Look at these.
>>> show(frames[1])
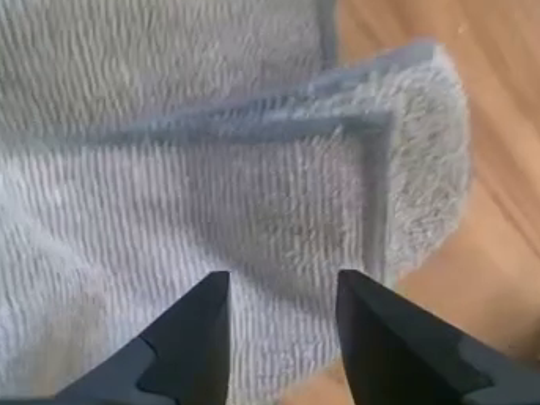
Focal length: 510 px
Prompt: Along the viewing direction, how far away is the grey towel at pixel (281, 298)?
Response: ~14.6 centimetres

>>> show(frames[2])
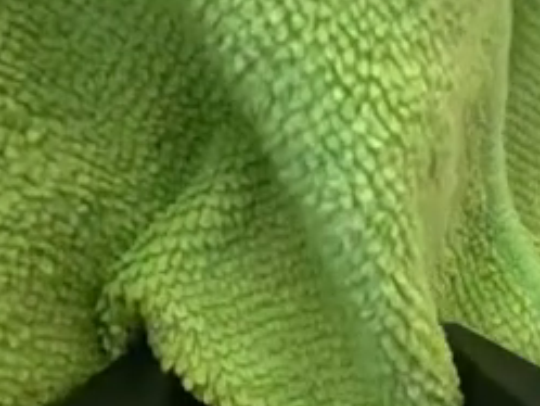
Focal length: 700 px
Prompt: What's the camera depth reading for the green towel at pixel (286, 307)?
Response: ~8.9 centimetres

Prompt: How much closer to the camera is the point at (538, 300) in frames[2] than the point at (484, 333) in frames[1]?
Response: 9.2 centimetres

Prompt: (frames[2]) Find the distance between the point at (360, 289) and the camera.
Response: ~8.3 centimetres

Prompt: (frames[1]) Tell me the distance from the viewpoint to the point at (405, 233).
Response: ~14.8 centimetres

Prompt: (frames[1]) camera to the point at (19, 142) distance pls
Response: ~12.3 centimetres

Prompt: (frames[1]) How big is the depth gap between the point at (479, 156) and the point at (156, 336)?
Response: ~10.9 centimetres

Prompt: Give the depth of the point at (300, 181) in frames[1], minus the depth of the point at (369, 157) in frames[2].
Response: 5.8 centimetres

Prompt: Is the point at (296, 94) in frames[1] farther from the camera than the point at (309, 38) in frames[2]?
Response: yes

